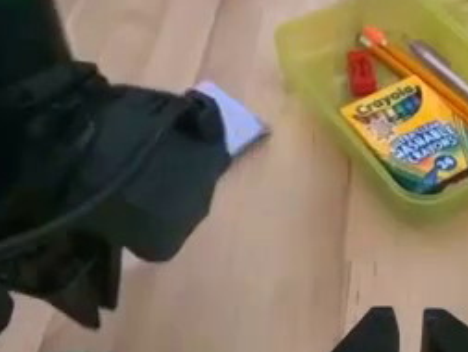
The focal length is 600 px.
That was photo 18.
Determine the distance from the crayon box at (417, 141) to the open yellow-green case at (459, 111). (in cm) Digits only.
5.1
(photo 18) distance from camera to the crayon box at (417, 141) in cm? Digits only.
41.3
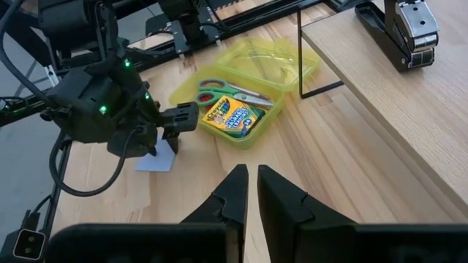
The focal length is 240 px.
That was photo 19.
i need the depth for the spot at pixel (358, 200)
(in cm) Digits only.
33.6
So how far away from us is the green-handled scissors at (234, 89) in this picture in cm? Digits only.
49.9
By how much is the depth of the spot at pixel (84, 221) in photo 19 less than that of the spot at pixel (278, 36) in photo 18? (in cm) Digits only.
9.7
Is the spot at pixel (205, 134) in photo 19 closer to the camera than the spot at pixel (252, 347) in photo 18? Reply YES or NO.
NO.
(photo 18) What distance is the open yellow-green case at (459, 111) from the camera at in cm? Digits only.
43.2
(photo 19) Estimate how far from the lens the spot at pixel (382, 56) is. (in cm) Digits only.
28.6
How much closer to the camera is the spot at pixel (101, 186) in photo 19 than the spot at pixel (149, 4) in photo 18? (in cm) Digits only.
16.5
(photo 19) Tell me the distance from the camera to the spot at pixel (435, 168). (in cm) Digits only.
20.2
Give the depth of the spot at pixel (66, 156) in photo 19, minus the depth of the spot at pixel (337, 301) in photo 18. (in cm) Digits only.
16.8
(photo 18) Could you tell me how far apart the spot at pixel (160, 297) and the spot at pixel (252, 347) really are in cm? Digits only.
7.4
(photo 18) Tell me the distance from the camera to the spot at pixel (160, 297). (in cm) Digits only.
40.3
